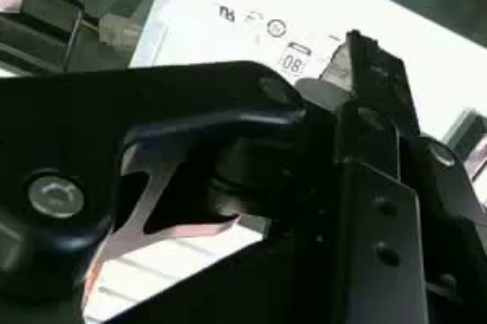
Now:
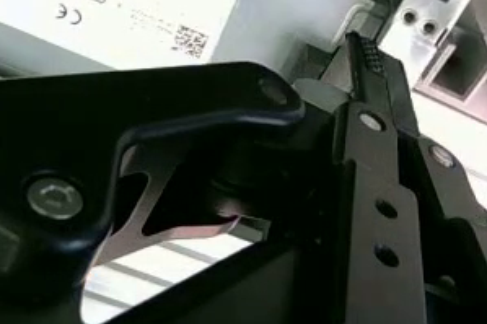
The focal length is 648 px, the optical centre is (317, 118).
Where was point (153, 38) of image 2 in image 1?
hidden
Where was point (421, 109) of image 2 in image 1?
out of view
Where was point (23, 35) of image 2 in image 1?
hidden
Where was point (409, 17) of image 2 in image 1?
out of view
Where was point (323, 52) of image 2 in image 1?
out of view
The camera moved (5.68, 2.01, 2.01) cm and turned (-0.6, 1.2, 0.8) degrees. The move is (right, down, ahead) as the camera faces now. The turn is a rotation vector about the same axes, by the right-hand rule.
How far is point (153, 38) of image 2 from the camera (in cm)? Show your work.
Same point in image 1: hidden, so can't triangulate
Depth by eye ≈ 21.4 cm
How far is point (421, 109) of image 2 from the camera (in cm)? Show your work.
Same point in image 1: out of view, so can't triangulate
Depth by eye ≈ 41.5 cm
